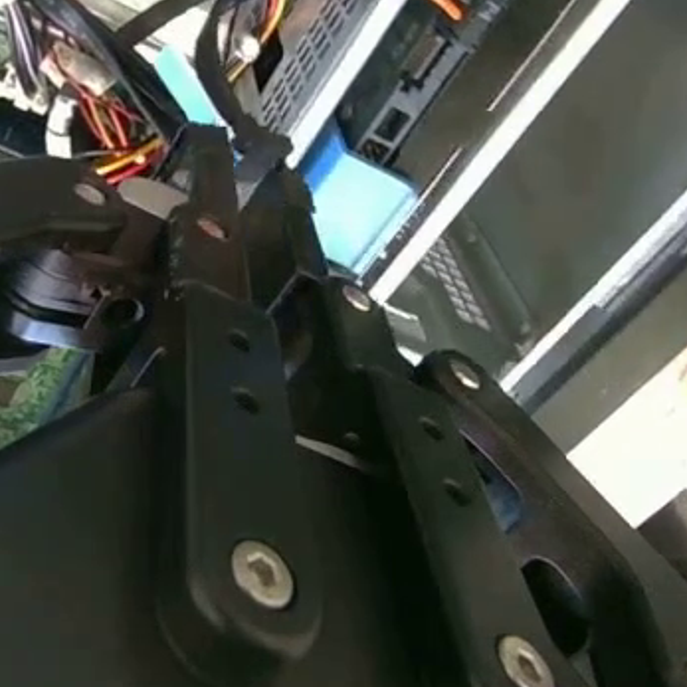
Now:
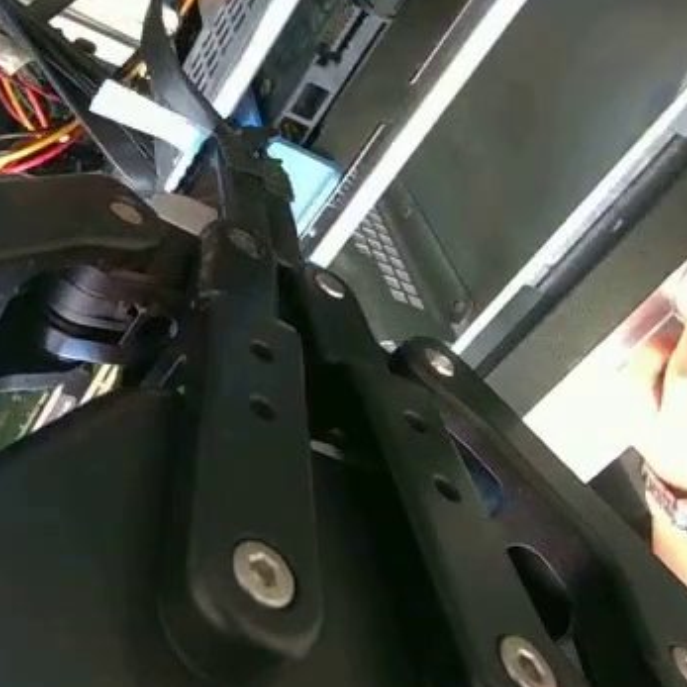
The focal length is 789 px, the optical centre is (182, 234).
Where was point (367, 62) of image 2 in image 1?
[447, 89]
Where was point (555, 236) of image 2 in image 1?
[624, 259]
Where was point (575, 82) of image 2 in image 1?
[642, 114]
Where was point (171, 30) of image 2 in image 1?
[247, 54]
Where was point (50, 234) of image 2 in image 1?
moved
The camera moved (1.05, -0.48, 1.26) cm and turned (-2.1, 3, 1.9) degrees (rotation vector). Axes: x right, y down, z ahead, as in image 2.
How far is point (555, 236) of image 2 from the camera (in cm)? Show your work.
In image 1: (624, 259)
Lens distortion: small
Corrected for the turn = (624, 259) rotated by (2.1, -3, -1.9) degrees = (571, 216)
Shift in y = 216 - 236 = -20 px
Pixels from centre = 216 - 234 = -18 px
Depth = (focal length * move down - pixels from centre * move ahead) / shift = (789 * (-0.48) - (-18) * 1.26) / (-20) = (-378.72 - (-22.68)) / (-20) = -356.04 / (-20) = 17.8 cm
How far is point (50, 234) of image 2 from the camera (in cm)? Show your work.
In image 1: it moved, so can't triangulate
Depth by eye ~ 10.0 cm
